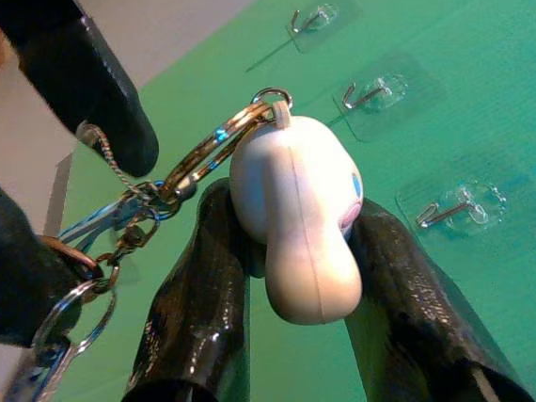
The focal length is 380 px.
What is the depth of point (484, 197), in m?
0.19
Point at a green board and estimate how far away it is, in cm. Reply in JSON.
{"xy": [471, 16], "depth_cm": 24.1}
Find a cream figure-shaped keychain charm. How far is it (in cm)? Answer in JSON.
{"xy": [296, 183], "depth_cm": 6.7}
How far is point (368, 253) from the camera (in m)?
0.07
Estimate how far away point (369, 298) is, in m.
0.07
